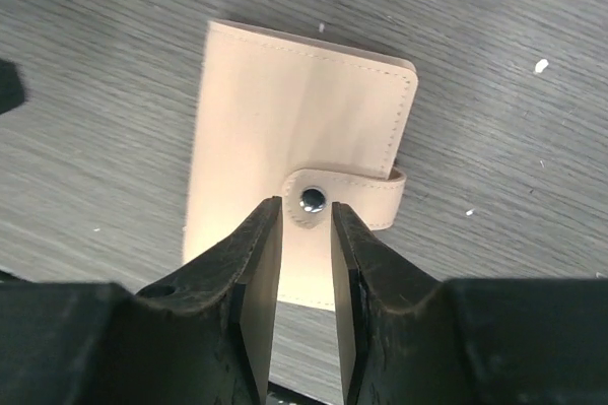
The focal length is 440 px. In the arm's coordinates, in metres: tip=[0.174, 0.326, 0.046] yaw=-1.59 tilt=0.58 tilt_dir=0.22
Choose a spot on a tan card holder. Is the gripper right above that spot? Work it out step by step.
Tan card holder: at (307, 99)
Going straight down, the gripper lands at: (304, 205)
Offset right in the picture ≈ 0.001 m
Offset up in the picture ≈ 0.038 m
Picture right, in the arm's axes = (cos(yaw), sin(yaw)) = (cos(-1.59), sin(-1.59)) = (-0.019, -1.000)
Picture up, in the arm's axes = (-sin(yaw), cos(yaw)) = (1.000, -0.019)
Move = offset right × picture right + offset up × picture up = 0.001 × (-0.019, -1.000) + 0.038 × (1.000, -0.019) = (0.038, -0.002) m
New position = tip + move = (0.174, 0.326) + (0.038, -0.002) = (0.212, 0.324) m
Length of the move = √(0.038² + (-0.002)²) = 0.038 m
Lined up (within 0.02 m)? 0.038 ≥ 0.02, so no
